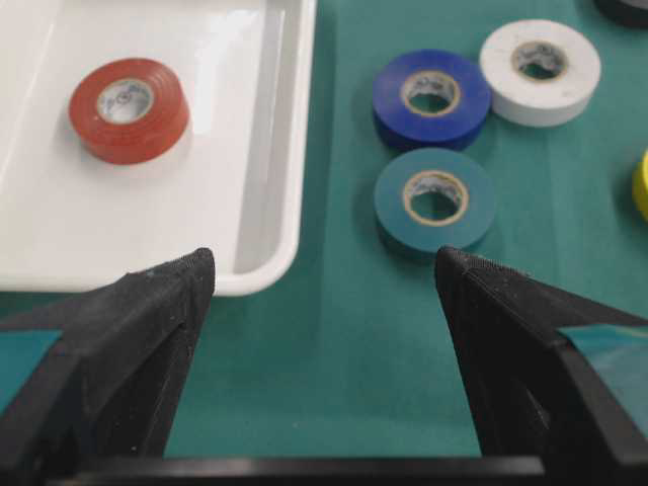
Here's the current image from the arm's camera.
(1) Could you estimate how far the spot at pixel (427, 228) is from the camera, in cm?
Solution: 37.0
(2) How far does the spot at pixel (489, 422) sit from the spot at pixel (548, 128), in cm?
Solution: 32.9
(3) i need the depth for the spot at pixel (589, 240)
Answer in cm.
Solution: 38.1
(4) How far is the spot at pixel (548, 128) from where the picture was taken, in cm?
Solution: 42.0
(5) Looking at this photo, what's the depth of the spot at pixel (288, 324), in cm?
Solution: 36.4
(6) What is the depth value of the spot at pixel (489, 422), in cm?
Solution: 13.1
